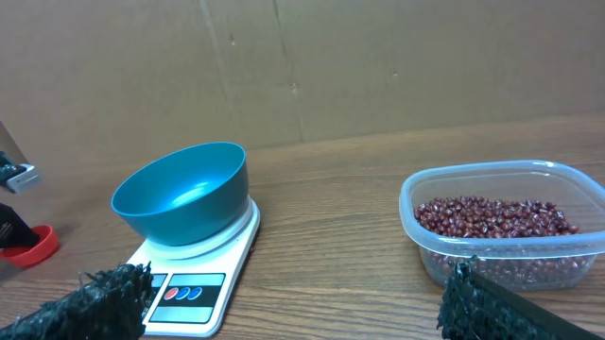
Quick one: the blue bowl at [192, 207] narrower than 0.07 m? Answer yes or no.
no
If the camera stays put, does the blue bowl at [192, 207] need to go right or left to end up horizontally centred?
right
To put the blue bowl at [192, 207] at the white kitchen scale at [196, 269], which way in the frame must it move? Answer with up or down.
down
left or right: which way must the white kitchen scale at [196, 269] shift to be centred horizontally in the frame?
right
